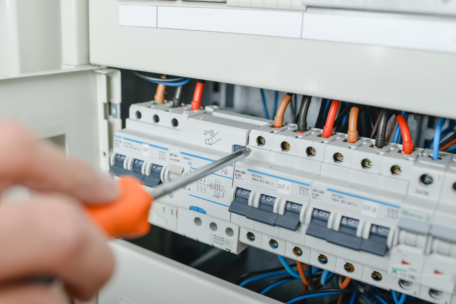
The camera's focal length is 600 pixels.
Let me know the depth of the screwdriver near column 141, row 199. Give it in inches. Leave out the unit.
15.5
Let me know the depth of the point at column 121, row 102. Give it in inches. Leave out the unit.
27.2
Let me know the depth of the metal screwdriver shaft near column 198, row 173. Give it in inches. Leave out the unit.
18.4
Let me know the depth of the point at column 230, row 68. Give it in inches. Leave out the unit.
21.9
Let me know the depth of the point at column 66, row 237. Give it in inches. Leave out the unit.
13.5
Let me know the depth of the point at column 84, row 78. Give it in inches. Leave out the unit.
26.3
